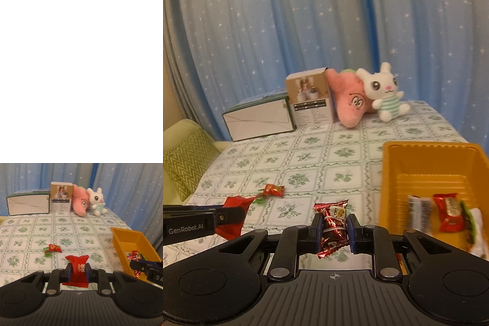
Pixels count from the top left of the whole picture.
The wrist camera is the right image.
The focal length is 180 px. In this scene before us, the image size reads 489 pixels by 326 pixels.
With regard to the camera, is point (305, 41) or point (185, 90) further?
point (185, 90)

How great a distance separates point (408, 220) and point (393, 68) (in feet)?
2.108

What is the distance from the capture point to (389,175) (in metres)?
0.293

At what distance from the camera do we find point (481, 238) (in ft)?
0.612

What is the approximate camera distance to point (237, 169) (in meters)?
0.516

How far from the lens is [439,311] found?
0.031 meters

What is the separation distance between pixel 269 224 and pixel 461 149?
41.2cm

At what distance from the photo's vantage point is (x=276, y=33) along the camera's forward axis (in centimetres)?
77.5

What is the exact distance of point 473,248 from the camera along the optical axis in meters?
0.181

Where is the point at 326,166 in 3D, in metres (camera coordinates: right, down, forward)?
(0.000, 0.009, 0.444)

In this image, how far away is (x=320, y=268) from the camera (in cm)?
24.6

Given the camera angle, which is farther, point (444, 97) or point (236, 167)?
point (444, 97)

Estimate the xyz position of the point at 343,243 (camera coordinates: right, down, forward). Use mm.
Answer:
(12, 57, 123)

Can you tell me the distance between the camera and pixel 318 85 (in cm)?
57.1

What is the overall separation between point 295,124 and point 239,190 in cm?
31.8

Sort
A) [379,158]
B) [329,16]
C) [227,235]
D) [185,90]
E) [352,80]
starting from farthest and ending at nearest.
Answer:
[185,90] > [329,16] > [352,80] > [379,158] > [227,235]

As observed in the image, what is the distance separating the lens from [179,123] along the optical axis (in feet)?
3.712

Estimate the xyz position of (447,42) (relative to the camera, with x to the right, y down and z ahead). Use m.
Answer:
(0.500, -0.519, 0.542)

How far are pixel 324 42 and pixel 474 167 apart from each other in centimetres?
78.4

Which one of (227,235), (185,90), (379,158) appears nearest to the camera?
(227,235)

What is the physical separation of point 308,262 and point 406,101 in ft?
2.340

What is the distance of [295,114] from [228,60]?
2.464 feet

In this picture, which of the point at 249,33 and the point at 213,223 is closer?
the point at 213,223
